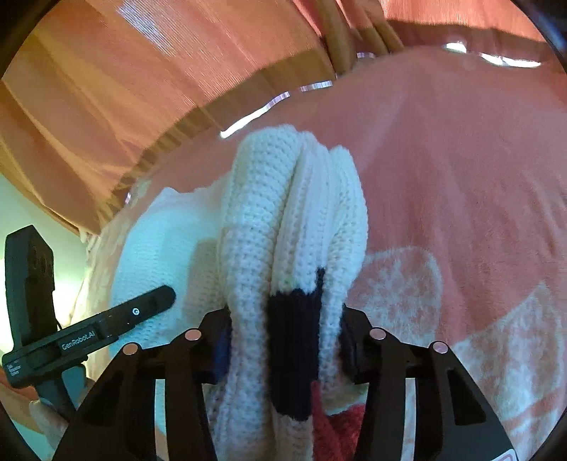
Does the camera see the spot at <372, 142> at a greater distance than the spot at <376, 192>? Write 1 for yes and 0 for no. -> 1
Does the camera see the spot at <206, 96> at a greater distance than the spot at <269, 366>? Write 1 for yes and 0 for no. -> 1
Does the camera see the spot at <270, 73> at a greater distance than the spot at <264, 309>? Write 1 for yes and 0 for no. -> 1
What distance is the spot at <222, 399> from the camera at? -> approximately 0.066 metres
